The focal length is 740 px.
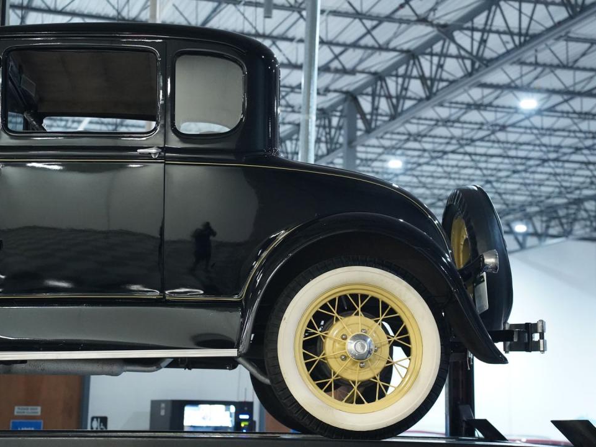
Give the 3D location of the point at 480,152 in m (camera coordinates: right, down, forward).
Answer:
(4.76, -1.85, 19.53)

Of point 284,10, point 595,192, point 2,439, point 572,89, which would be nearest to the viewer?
point 2,439

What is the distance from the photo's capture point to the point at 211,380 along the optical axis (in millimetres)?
7286

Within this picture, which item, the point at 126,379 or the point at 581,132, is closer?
the point at 126,379

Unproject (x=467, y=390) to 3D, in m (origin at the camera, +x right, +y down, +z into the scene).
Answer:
(0.81, 0.80, 3.58)

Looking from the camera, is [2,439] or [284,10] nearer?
[2,439]

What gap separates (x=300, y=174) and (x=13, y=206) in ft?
3.49

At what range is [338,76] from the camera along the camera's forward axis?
567 inches

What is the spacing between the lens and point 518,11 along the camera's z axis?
494 inches

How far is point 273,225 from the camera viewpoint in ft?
9.09

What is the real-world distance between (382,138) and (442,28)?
5.52m

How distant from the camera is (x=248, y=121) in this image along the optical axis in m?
2.90

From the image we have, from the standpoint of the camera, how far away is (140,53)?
289 centimetres

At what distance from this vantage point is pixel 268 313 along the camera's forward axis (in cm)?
286

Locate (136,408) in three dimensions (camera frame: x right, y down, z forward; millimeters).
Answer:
(-1573, 1803, 7194)

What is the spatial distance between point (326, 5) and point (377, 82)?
3304 millimetres

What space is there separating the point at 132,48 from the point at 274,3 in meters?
8.89

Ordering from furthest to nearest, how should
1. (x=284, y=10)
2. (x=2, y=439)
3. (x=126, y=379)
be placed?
(x=284, y=10) > (x=126, y=379) > (x=2, y=439)

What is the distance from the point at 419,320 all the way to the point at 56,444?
1335mm

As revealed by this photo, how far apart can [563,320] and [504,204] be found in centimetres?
397

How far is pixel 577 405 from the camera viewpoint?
21705 mm

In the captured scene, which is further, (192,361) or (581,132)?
(581,132)

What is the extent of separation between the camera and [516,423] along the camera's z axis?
70.7ft
